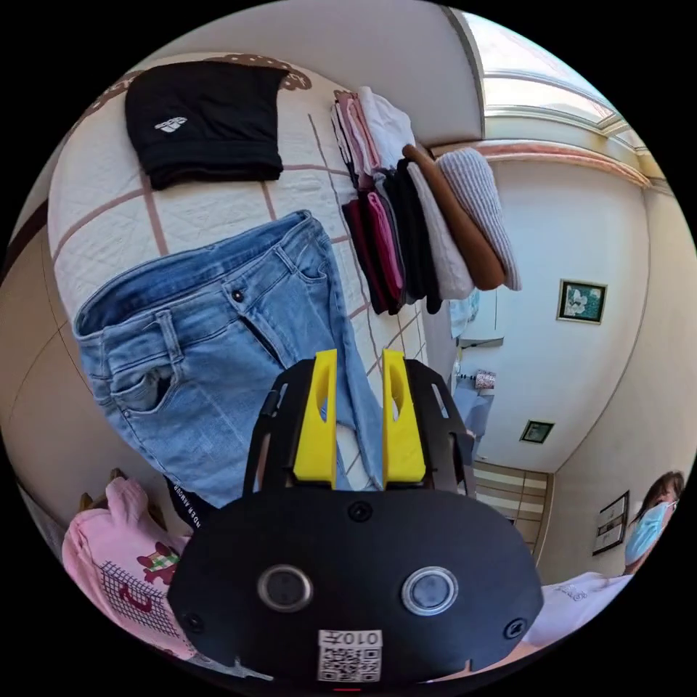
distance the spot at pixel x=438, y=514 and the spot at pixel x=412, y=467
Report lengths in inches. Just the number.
0.8
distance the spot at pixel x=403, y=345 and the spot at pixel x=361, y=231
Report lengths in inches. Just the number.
20.3
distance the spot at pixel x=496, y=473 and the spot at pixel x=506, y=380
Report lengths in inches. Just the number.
109.4
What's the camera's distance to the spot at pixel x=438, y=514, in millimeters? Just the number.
44
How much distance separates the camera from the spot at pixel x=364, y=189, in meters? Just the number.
0.488
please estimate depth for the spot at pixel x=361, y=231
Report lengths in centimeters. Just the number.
50.1
